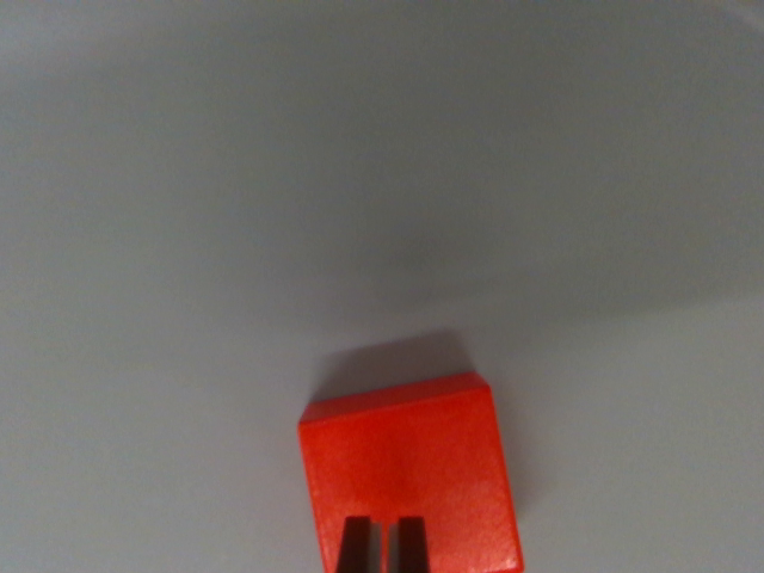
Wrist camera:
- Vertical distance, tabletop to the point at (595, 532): 0.0 cm
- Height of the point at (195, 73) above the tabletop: 0.0 cm
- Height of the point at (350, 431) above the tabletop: 1.8 cm
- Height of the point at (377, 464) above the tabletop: 1.9 cm
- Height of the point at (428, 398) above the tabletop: 1.8 cm
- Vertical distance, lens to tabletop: 18.3 cm
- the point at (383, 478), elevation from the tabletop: 1.9 cm
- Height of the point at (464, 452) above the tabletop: 1.9 cm
